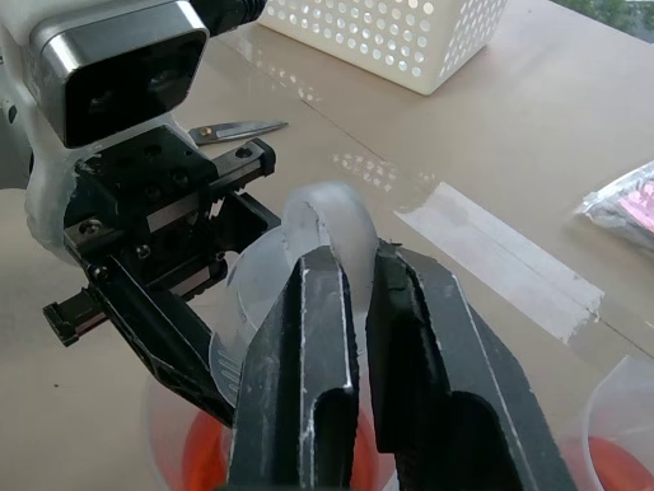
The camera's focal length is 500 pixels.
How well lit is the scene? It is evenly lit, bright enough to see the tabletop and the objects on it clearly.
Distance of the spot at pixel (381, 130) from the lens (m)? Around 0.424 metres.
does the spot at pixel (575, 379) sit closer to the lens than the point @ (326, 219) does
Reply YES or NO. NO.
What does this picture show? Dark gripper fingers hold a translucent plastic item above a beige tabletop, with another robot arm's gripper beside it and clear containers with something red in them below.
